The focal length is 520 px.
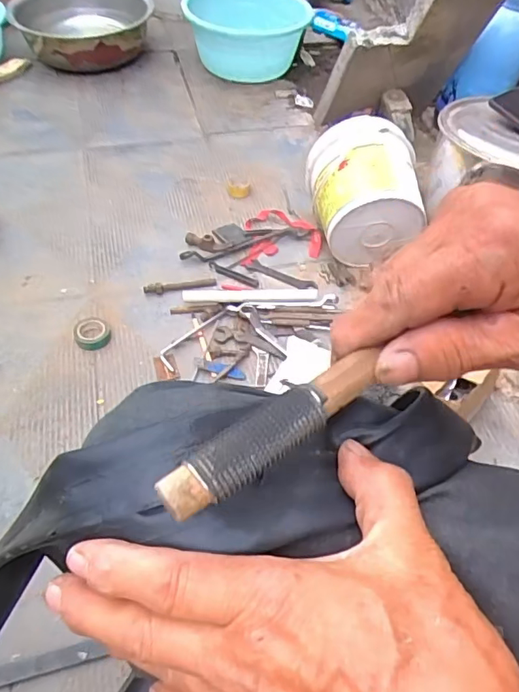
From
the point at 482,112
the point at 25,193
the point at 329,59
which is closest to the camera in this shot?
the point at 482,112

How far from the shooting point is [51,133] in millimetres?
1150

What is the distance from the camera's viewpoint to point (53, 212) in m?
1.00

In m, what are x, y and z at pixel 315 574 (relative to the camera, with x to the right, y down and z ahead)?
(0.018, 0.075, 0.171)

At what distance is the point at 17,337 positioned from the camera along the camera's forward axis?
81.2 cm

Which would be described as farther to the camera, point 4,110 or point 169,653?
point 4,110

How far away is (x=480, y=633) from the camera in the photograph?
16.0 cm

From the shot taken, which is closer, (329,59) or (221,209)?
(221,209)

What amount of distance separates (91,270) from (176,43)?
874 mm

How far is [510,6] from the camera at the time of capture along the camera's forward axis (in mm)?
1063

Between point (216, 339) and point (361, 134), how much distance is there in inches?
17.23

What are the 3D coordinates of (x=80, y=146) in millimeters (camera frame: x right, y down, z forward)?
(-387, -431, 1126)

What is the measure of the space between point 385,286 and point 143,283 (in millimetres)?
768

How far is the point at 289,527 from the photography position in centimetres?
19.4

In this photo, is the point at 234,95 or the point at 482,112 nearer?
the point at 482,112

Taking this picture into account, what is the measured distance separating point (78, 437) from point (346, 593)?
0.64m

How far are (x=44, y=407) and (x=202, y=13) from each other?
1004mm

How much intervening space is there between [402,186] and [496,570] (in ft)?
2.51

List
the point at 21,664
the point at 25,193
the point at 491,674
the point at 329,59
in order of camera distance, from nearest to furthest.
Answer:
the point at 491,674
the point at 21,664
the point at 25,193
the point at 329,59

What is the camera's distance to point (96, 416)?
751mm

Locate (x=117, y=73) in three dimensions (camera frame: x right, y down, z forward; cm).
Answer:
(-35.4, -67.9, 129.6)

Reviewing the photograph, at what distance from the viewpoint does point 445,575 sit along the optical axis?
0.17 m

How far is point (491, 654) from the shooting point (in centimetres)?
15.6
